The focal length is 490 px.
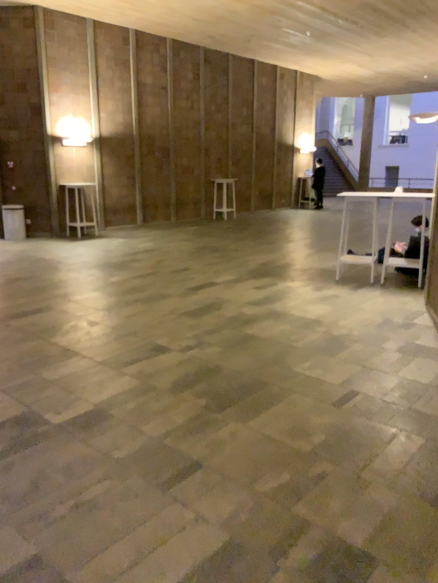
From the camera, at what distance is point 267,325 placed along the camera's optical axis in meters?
4.91

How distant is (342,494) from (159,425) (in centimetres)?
116

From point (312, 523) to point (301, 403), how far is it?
1.17 metres

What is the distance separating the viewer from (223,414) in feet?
10.4

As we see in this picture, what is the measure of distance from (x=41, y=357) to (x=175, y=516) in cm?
229

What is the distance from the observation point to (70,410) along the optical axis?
3207mm

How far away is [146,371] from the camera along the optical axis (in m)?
3.83

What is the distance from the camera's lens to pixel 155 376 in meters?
3.75

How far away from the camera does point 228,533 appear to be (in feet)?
7.04

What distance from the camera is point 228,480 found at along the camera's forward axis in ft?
8.19

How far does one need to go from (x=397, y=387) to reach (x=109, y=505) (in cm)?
221

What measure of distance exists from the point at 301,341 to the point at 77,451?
7.74 ft

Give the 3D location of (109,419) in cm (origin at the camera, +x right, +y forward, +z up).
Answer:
(-69, 309, -85)

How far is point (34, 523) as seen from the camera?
2.20 metres

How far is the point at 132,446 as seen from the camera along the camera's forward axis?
2797mm

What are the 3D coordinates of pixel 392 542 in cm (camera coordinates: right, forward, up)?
(75, 209, -110)

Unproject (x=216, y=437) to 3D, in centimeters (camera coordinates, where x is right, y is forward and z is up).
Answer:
(-1, 290, -90)
